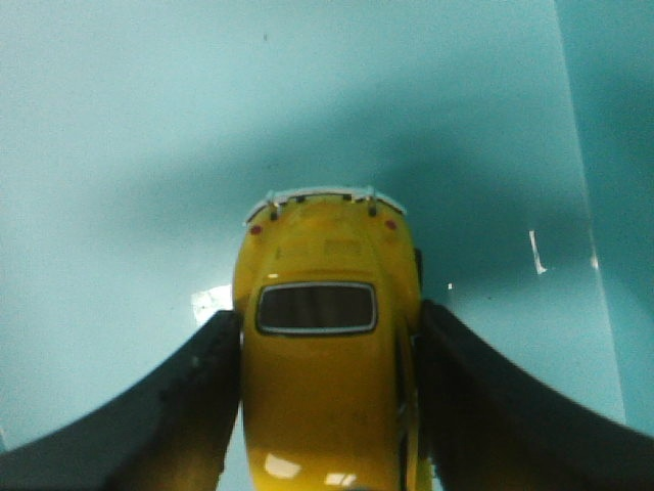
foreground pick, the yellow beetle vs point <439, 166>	yellow beetle
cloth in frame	no
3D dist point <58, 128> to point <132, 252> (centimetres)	4.6
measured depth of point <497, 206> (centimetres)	15.5
